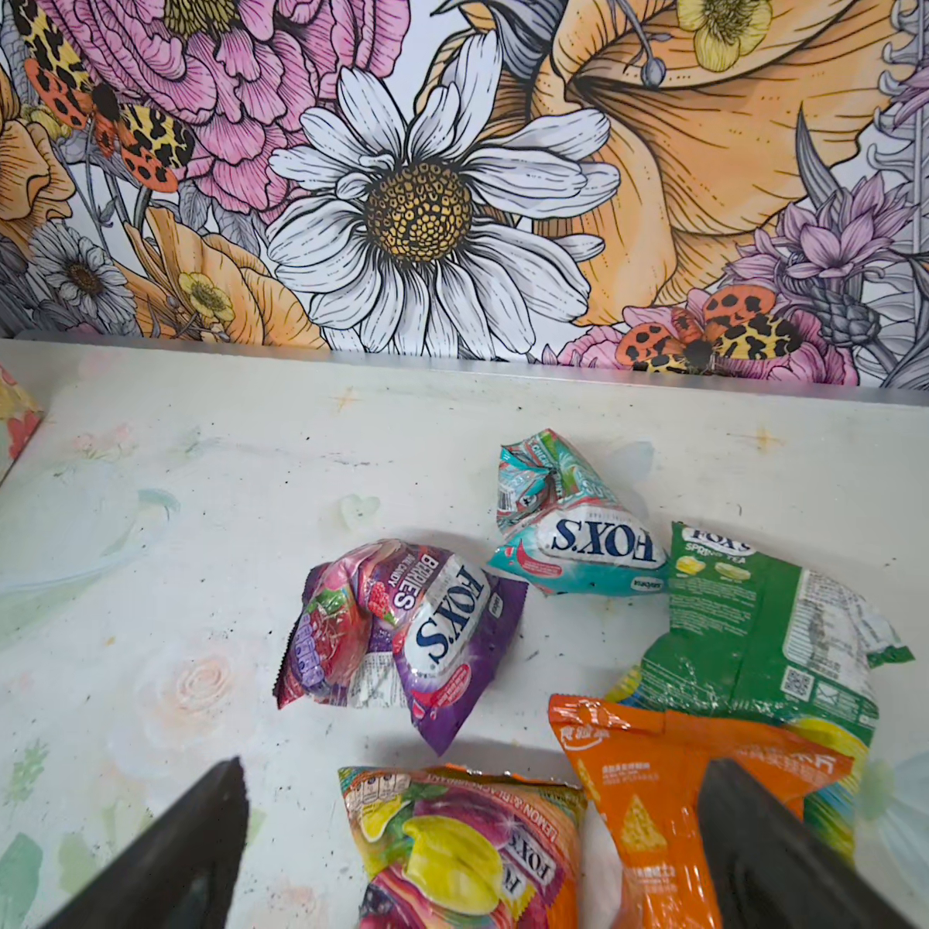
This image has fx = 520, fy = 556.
Would pulling the green packet at (x=774, y=643) to the right bring it closer to the centre of the photo?
Answer:
no
Is nudging the orange packet at (x=639, y=756) to the left in the camera frame the way to close the gap between it and the gripper?
Answer:
yes
Reading this image like a line of Arabic text, which would you reach first, the orange packet at (x=639, y=756) or the pink-purple packet at (x=402, y=633)?
Answer:
the orange packet
If the green packet at (x=774, y=643)'s image x-coordinate (increasing rightward) were mistakenly reported using the teal packet at (x=577, y=546)'s, would the value be too small or too large?
Answer:
too small
Horizontally speaking, is the teal packet at (x=577, y=546) between the pink-purple packet at (x=402, y=633) and the left edge of the image?
Answer:
no
